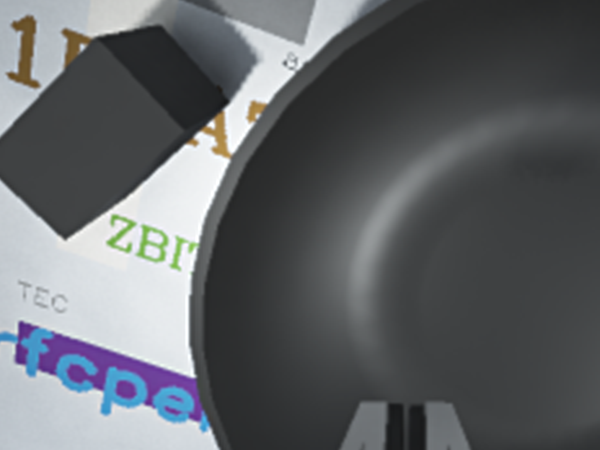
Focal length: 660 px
Who is nearer to the camera, the block at (104, 128) or the surface at (19, 324)?
The block at (104, 128).
Do you think the surface at (239, 355) or the surface at (153, 306) is closer to the camera?
The surface at (239, 355).
How far away does the surface at (21, 122) sit from the point where this was shot? (Unit: centimeters) Roughly is fine. Don't use digits.
Fourteen centimetres.
Give the 3D distance separating the surface at (19, 324) and the surface at (21, 122). (Unit: centimeters) Roughly is fine. Don't use digits.
Eight centimetres.
